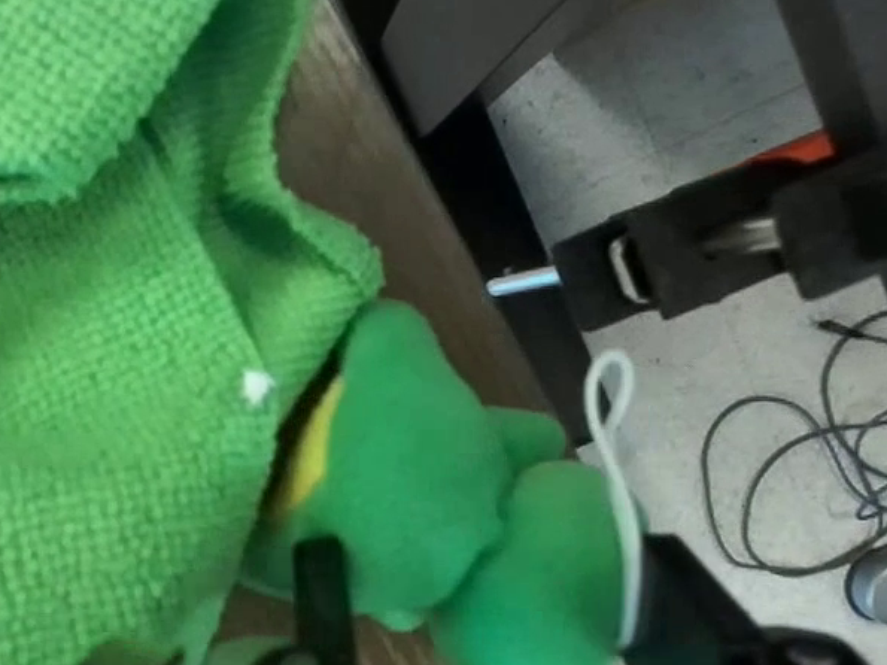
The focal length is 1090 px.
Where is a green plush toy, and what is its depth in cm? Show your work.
Position in the image: (437, 479)
Edge pixels: (299, 430), (629, 601)
Span in pixels = √((629 − 299)² + (601 − 430)²) = 372 px
True span ≈ 5.9 cm
Depth = focal length × true span / span in pixels = 1090 × 5.9 / 372 = 17.3 cm
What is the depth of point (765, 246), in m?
0.207
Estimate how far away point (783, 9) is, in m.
0.195
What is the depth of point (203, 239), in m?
0.185
